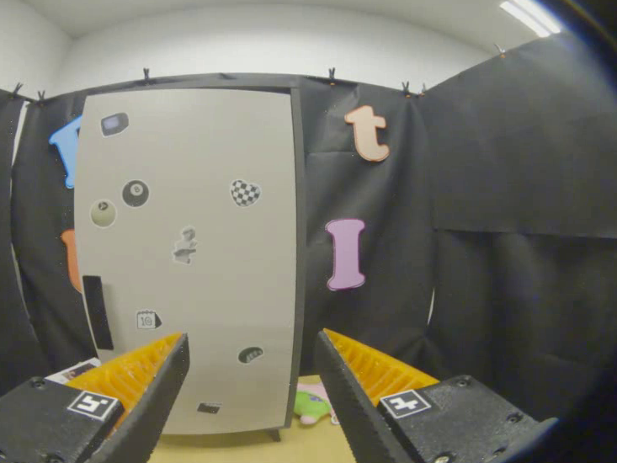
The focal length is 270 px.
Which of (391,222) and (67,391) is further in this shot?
(391,222)

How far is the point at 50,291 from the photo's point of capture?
0.68 meters

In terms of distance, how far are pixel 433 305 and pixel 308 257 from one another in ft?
2.05

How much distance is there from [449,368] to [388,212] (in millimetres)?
807

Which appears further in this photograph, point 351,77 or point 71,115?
point 351,77

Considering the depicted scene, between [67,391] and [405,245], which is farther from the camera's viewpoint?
[405,245]

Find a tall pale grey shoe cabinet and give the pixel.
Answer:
[194, 261]

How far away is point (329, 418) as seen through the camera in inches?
25.10

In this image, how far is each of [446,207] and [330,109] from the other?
653 mm

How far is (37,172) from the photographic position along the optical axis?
0.65 m

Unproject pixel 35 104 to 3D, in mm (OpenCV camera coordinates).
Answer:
(-1171, -693, 592)

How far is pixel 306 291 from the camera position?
971mm

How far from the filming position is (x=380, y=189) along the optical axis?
1.03 meters

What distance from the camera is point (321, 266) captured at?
3.233 feet

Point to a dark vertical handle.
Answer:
[97, 311]

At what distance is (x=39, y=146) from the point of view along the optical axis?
649mm

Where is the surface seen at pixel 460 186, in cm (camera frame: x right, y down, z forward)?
(62.6, -19.8, 95.2)

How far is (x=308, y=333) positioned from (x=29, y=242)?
1219mm

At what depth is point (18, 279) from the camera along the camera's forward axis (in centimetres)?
60.2
